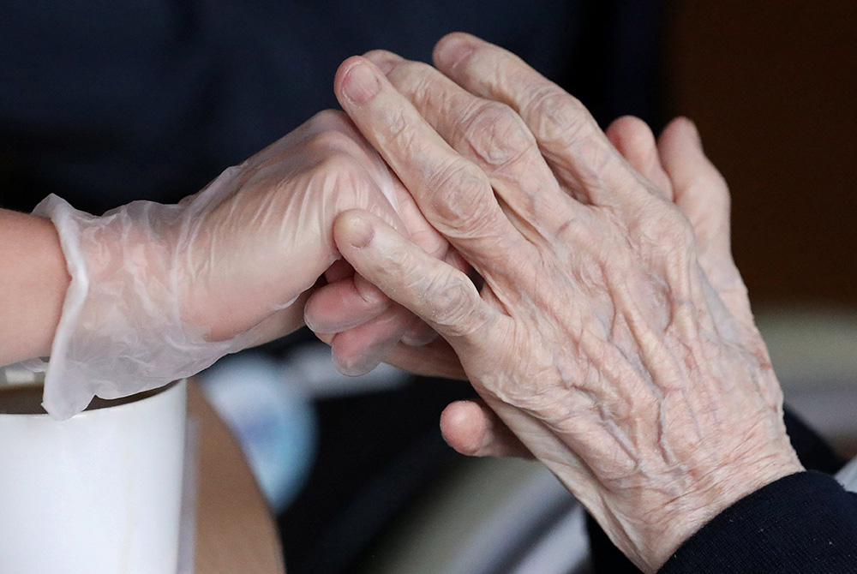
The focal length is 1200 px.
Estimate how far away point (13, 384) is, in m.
0.41
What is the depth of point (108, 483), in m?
0.38
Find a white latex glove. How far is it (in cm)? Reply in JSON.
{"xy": [220, 266], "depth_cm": 42.1}
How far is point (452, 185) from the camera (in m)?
0.45
